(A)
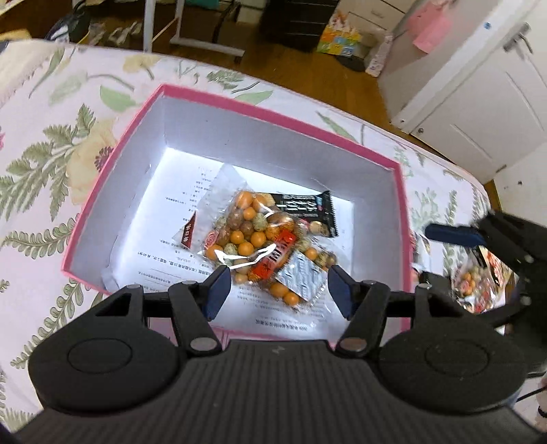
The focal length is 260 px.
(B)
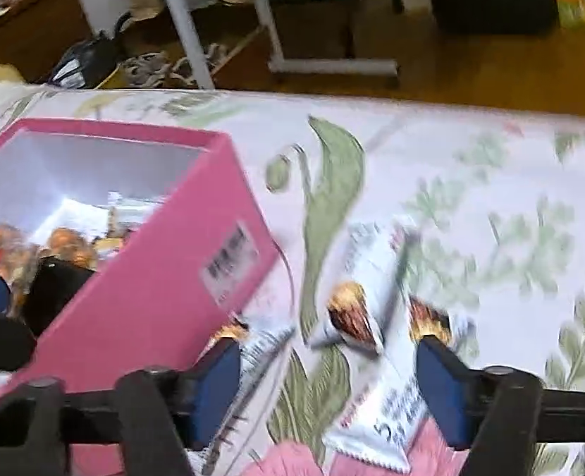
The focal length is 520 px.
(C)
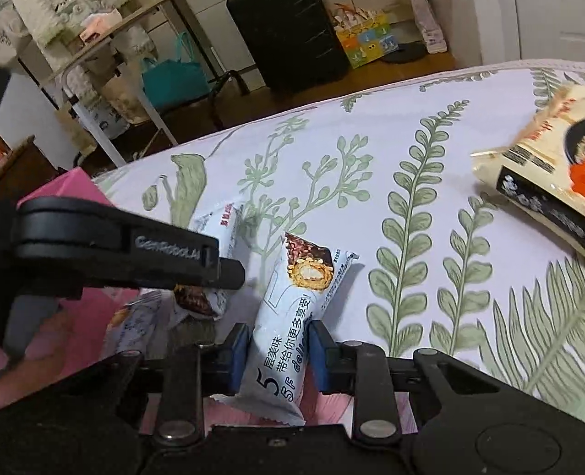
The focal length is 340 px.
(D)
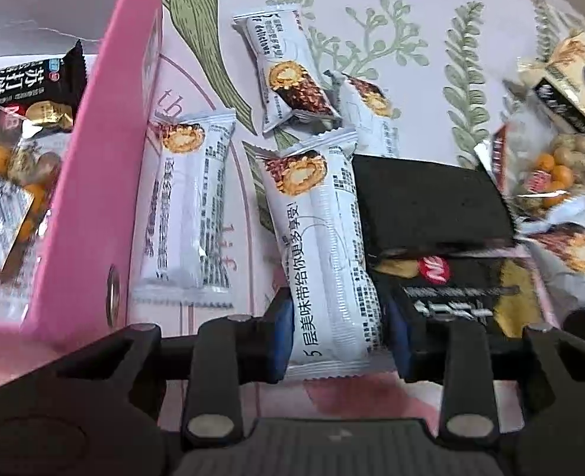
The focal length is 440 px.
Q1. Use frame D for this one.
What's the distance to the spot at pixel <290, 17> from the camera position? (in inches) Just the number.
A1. 10.5

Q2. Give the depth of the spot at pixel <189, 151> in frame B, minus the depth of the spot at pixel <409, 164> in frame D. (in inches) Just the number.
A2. 4.9

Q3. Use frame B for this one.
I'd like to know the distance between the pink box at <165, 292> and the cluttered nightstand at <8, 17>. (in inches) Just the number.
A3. 50.6

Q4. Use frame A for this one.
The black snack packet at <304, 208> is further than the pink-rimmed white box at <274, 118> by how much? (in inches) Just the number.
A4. 2.7

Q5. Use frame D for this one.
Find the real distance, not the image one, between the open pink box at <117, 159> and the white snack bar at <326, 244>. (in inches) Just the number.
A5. 3.5

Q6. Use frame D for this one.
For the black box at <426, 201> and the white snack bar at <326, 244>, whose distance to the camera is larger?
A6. black box

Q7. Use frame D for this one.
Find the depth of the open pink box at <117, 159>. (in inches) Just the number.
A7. 6.5

